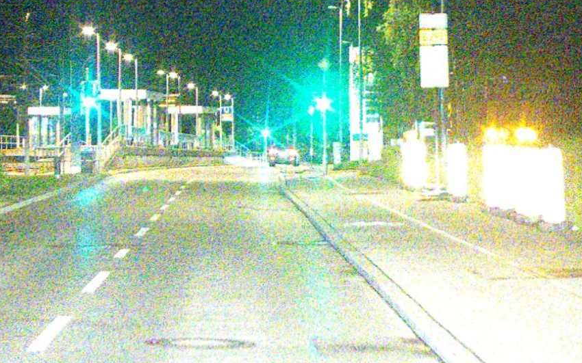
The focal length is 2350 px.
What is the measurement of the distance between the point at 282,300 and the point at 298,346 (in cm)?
447

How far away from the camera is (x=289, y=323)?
18739 mm

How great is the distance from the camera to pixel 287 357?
15.8m

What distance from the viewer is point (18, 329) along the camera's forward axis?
702 inches

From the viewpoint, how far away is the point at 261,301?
20731 millimetres

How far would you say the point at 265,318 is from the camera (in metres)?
19.0

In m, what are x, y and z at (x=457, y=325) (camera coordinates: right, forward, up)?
(1.24, 17.52, -1.07)

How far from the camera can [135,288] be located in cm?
2237

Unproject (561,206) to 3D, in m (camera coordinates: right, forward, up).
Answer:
(3.76, 32.75, -0.34)

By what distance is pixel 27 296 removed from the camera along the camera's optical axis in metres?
21.1

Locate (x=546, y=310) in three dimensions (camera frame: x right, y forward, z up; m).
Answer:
(2.04, 18.80, -1.03)

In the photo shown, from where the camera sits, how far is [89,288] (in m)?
22.3

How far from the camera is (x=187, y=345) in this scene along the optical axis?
16761 millimetres
